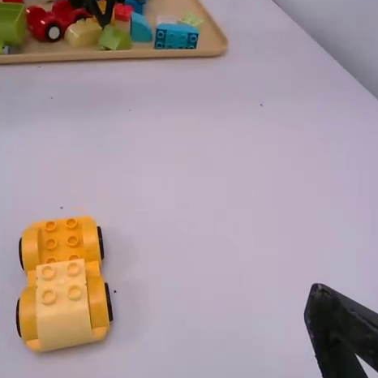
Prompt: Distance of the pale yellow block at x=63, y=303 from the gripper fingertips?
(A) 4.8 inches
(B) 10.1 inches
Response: (A) 4.8 inches

